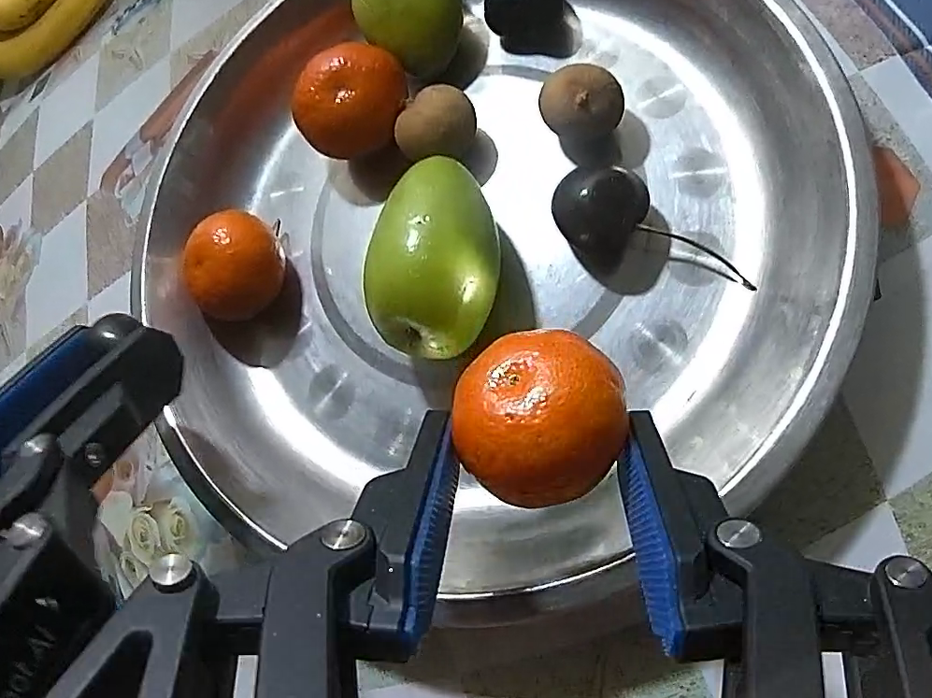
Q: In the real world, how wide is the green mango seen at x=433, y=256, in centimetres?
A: about 3.5 centimetres
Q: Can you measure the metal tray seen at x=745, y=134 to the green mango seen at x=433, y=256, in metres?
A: about 0.101 metres
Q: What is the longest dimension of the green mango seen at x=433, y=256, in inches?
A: about 2.1 inches
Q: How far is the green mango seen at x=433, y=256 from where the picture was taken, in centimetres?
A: about 14.1 centimetres
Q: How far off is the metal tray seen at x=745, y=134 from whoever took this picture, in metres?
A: about 0.164 metres
